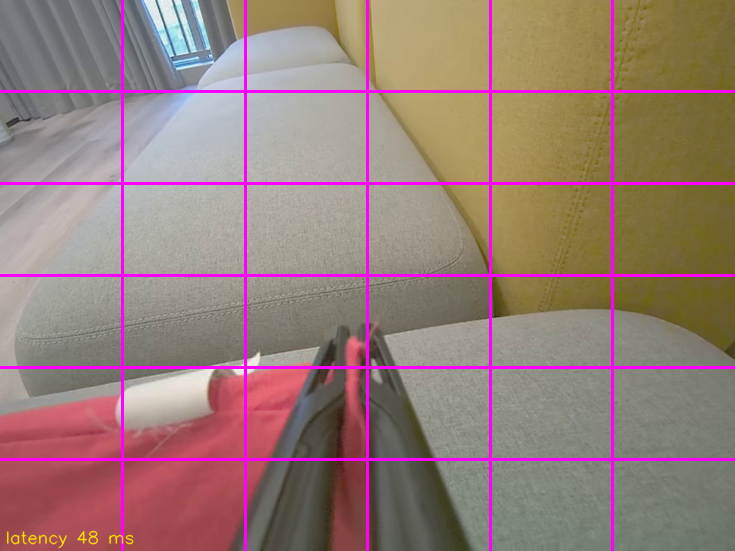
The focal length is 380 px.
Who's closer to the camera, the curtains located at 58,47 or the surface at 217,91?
The surface at 217,91.
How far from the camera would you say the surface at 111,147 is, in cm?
202.5 cm.
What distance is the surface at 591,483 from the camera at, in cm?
18.5 cm.
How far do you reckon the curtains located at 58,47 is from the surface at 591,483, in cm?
396.6 cm.
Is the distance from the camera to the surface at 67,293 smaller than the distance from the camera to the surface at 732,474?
Nope.
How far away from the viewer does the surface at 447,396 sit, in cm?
23.5 cm.
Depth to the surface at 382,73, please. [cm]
107.7 cm.
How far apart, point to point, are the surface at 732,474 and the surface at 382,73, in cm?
111.6 cm.
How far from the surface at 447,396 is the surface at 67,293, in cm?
41.8 cm.
